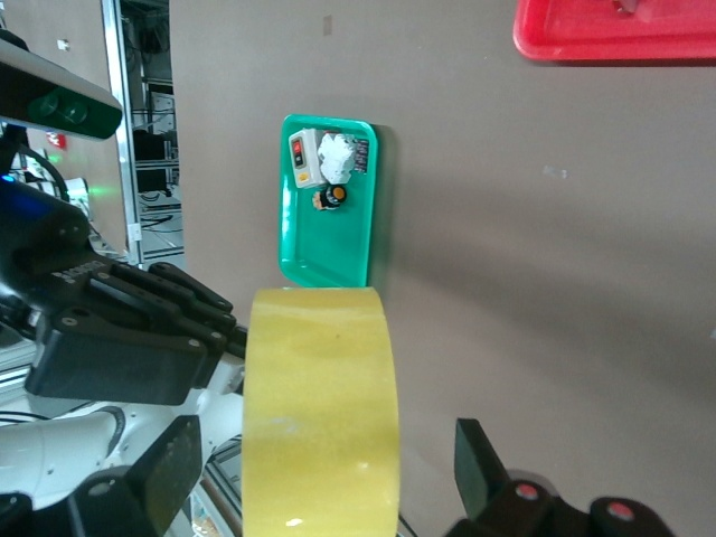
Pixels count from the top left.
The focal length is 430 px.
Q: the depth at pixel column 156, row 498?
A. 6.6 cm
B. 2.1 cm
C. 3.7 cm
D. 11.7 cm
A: D. 11.7 cm
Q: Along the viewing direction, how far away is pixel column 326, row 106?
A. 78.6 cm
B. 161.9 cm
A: A. 78.6 cm
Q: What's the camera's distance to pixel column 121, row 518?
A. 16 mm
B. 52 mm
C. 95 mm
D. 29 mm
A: C. 95 mm
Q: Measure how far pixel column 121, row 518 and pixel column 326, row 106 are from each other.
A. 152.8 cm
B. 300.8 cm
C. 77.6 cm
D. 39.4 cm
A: C. 77.6 cm
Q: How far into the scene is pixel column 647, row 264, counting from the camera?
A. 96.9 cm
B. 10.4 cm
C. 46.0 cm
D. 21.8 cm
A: C. 46.0 cm
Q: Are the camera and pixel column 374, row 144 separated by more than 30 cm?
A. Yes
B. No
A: A. Yes
